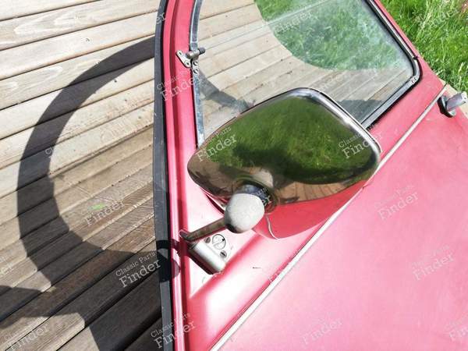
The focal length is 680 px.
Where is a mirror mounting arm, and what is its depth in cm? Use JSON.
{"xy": [235, 214], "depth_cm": 59.2}
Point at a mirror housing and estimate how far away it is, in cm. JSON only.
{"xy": [286, 163], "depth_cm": 60.0}
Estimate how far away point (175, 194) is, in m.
0.760
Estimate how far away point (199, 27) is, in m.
0.864
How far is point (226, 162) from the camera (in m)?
0.628
